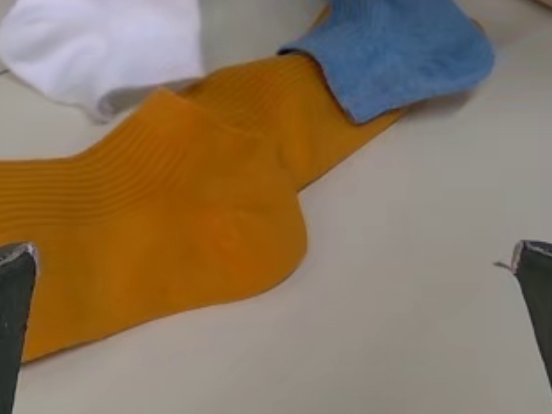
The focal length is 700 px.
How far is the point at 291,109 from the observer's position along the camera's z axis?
0.316 metres

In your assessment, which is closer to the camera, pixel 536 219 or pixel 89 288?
pixel 89 288

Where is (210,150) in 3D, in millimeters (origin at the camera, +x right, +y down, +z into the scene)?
(-27, -23, 280)

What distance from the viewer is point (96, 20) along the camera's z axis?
0.328m

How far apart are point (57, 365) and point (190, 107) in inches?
4.48

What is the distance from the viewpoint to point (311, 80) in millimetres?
330

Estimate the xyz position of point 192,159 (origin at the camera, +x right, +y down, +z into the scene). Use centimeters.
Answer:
(-3.4, -1.9, 27.7)

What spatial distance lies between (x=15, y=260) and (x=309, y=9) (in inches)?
13.13

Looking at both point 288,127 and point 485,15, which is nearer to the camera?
point 288,127

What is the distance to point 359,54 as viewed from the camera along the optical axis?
0.342m

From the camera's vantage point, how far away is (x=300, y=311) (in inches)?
10.12

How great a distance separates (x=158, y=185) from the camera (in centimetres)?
27.0

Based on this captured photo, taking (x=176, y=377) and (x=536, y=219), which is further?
(x=536, y=219)

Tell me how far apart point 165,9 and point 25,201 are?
0.424ft

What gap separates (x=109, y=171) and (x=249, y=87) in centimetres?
8.2

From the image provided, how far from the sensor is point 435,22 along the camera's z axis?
14.41 inches

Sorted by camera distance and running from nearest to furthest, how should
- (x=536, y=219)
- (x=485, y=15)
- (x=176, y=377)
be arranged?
1. (x=176, y=377)
2. (x=536, y=219)
3. (x=485, y=15)

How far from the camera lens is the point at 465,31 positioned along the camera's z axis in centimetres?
35.8

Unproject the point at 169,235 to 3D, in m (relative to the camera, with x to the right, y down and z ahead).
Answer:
(-0.040, 0.011, 0.260)

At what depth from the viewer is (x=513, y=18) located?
41.9 centimetres

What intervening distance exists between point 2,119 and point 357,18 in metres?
0.184

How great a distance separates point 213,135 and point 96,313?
87mm

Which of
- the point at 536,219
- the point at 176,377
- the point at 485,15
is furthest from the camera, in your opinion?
the point at 485,15
